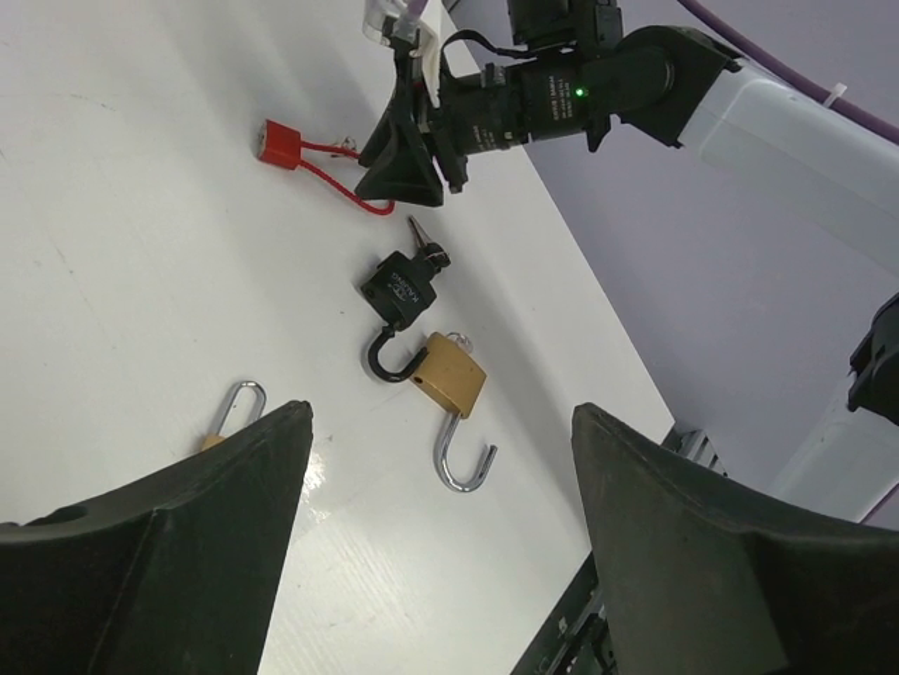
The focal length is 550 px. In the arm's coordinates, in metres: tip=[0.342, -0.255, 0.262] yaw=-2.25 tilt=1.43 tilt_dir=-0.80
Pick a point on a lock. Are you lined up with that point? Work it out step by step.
Lock: at (447, 376)
Going straight down, the gripper lands at: (168, 535)
Gap right in the image ~ 0.189 m
Gap up in the image ~ 0.154 m
Image right, in the arm's axes = (cos(yaw), sin(yaw)) = (cos(-2.25), sin(-2.25)) = (-0.628, -0.778)
Image up, in the arm's axes = (-sin(yaw), cos(yaw)) = (0.778, -0.628)
Move = gap right * image right + gap up * image up = 0.189 * (-0.628, -0.778) + 0.154 * (0.778, -0.628) = (0.001, -0.244) m
New position = tip + move = (0.342, -0.255) + (0.001, -0.244) = (0.343, -0.499) m
Length of the move = sqrt(0.001**2 + (-0.244)**2) = 0.244 m
Lined up (within 0.02 m)? 0.244 >= 0.02, so no
